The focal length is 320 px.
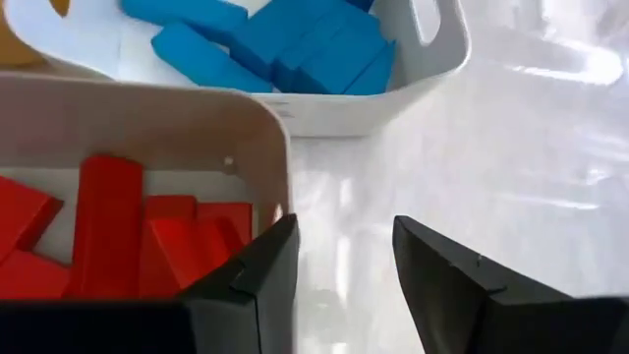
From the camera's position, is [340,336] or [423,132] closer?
[340,336]

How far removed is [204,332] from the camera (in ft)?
0.13

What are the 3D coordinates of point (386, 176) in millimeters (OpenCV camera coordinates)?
(48, -1, 215)

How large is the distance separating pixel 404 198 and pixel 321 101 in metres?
0.09

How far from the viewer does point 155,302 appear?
1.43 inches

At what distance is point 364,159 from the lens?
21.5 centimetres

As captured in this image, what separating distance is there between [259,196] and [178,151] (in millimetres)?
48

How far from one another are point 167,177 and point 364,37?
15.1cm

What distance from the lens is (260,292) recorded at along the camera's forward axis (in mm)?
63

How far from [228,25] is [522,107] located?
232 millimetres

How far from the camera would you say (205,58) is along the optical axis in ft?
0.66

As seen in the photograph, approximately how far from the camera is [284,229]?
3.68 inches

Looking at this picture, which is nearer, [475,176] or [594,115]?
[475,176]

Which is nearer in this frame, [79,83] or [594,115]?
[79,83]

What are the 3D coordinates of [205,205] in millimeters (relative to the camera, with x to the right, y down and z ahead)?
(-57, 14, 171)

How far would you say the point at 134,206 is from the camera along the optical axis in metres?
0.16

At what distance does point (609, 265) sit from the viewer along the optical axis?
0.23 m

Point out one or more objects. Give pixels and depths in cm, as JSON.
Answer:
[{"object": "white bin", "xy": [432, 59], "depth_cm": 18.0}]
